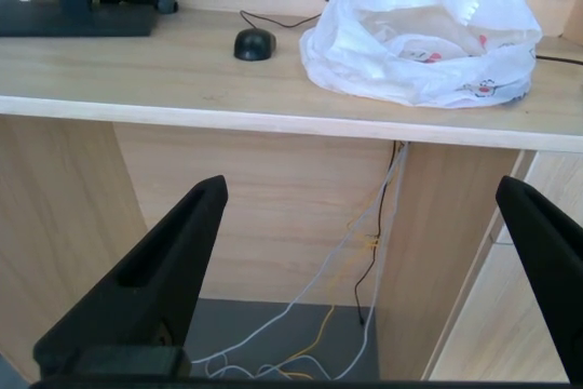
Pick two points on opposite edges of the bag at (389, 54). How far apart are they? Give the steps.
Physical span ~ 29.0 cm
Opposite edges: (301, 54), (534, 54)
Span in the image = 534 - 301 = 233 px
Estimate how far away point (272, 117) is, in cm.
33.6
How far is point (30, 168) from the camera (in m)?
0.635
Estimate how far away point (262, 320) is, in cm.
117.4
